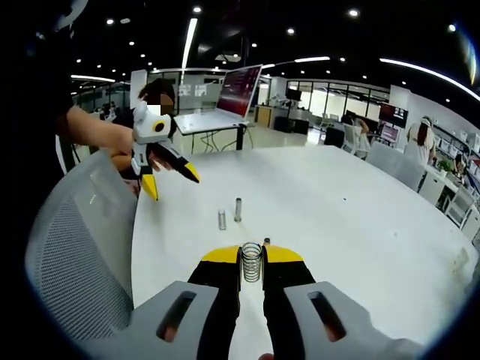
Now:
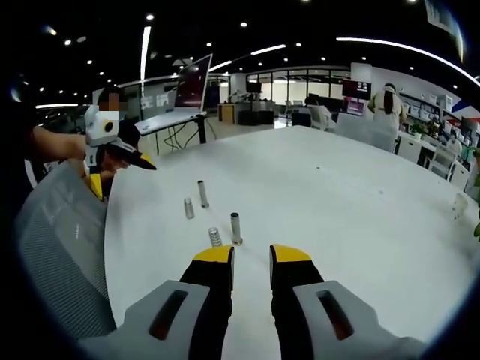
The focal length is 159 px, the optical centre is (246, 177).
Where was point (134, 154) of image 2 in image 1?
[180, 160]
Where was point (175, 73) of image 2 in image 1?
[216, 67]
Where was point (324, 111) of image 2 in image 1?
[358, 132]
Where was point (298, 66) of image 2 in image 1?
[339, 80]
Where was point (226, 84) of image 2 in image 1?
[266, 86]
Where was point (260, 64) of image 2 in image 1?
[302, 72]
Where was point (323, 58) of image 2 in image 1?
[364, 77]
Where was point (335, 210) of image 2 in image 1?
[350, 246]
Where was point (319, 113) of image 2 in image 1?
[352, 133]
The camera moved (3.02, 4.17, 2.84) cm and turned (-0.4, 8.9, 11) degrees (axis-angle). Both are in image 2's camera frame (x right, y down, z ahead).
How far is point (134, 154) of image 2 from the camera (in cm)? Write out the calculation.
In image 1: (180, 160)
Lens distortion: too large to triangulate
Depth ~ 27.8 cm
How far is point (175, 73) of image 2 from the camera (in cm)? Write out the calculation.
In image 1: (216, 67)
Lens distortion: too large to triangulate
Depth ~ 437.6 cm
